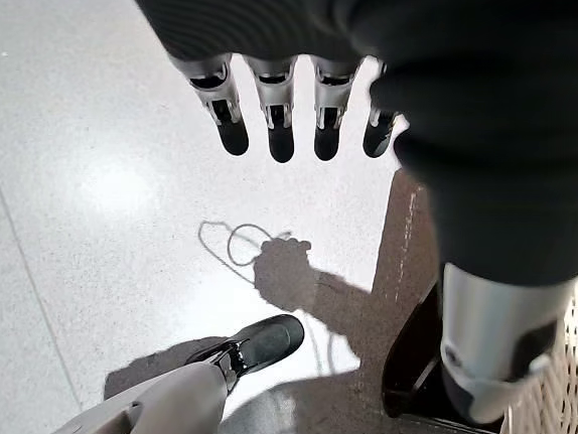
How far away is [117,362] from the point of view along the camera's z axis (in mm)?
462

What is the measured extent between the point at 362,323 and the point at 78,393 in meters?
0.448

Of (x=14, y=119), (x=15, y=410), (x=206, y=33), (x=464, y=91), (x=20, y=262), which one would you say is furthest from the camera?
(x=14, y=119)

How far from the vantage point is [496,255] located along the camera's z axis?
62mm

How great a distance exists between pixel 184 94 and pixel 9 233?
37.6 centimetres

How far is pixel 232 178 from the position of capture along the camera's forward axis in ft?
1.894

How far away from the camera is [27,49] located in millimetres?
606

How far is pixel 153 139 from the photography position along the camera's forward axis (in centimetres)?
58.2

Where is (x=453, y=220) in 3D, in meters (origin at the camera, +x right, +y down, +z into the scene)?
(0.033, 0.001, 0.064)

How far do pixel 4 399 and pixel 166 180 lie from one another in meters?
0.402

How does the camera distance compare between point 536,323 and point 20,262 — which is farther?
point 20,262

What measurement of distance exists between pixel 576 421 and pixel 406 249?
425 mm

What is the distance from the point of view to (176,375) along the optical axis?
268mm

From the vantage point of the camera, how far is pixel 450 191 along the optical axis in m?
0.061

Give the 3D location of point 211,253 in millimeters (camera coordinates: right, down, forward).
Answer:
(-131, 63, 531)

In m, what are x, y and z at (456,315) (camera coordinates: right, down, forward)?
(0.042, 0.025, 0.076)

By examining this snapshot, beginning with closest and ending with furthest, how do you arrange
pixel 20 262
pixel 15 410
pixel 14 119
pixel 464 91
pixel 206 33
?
pixel 464 91 < pixel 206 33 < pixel 15 410 < pixel 20 262 < pixel 14 119

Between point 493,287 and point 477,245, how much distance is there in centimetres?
1.1

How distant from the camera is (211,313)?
502 millimetres

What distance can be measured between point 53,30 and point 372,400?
34.71 inches

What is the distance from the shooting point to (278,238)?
553 mm

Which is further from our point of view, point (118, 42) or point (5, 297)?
point (118, 42)

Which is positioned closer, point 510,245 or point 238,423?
point 510,245
